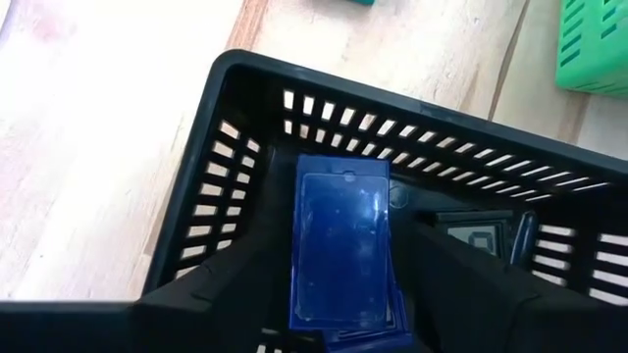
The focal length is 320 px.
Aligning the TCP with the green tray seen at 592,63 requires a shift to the right.
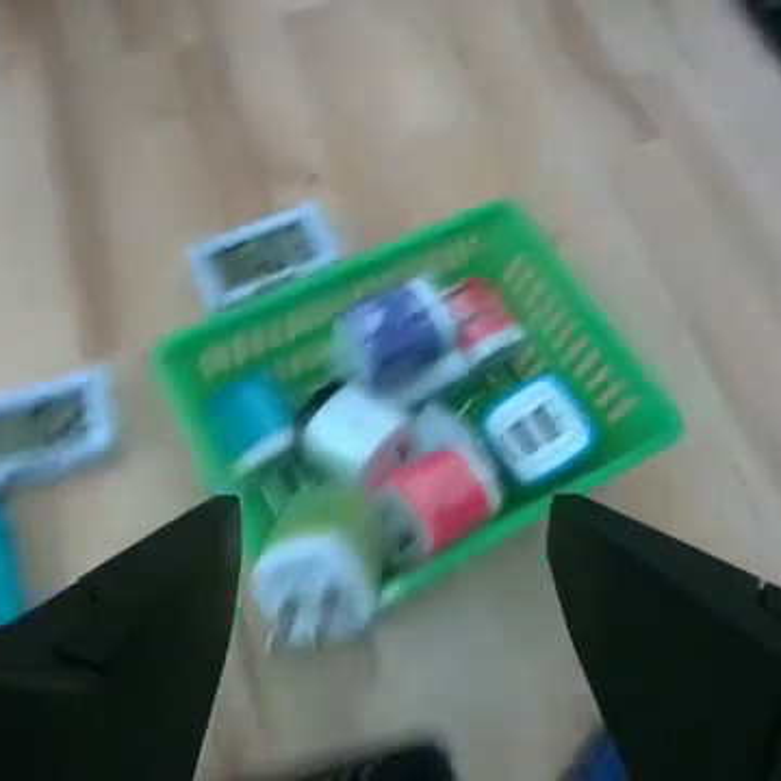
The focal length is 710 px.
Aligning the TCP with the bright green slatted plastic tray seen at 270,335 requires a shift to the left.
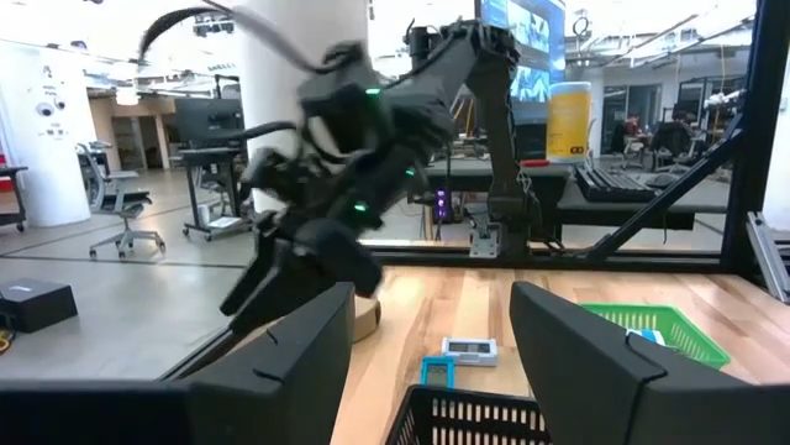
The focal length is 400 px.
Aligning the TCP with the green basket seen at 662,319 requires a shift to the right.
